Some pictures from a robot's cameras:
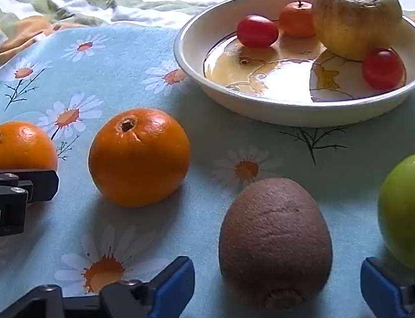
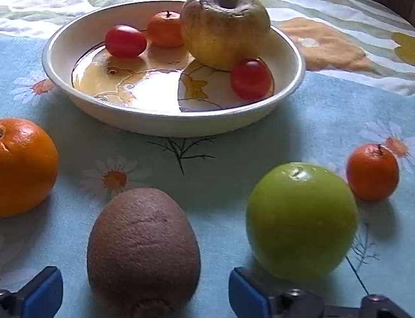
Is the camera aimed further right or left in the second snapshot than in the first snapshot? right
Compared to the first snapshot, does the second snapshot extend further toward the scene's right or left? right
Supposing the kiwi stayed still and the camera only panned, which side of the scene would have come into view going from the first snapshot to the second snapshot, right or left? right
